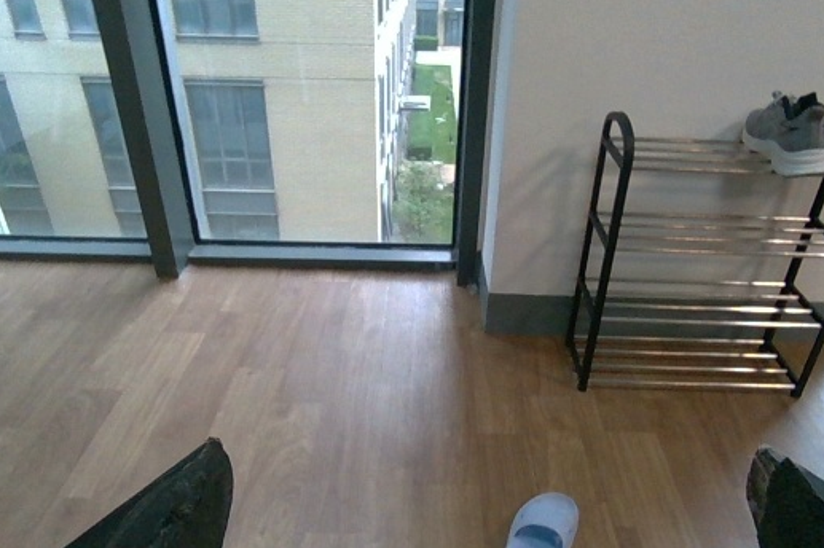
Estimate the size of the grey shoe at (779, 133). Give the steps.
True size: about 13.2 cm
Opposite edges: (743, 133), (823, 133)
Size in the image = 823 - 743 = 80 px
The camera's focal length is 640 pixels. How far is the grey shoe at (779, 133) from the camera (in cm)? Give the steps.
Distance from the camera = focal length * true size / size in the image = 640 * 13.2 / 80 = 105.6 cm
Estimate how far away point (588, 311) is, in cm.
127.5
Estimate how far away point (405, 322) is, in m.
1.472
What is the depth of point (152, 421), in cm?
117.3
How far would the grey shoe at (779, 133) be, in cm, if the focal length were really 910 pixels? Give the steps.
Distance from the camera = focal length * true size / size in the image = 910 * 13.2 / 80 = 150.2 cm
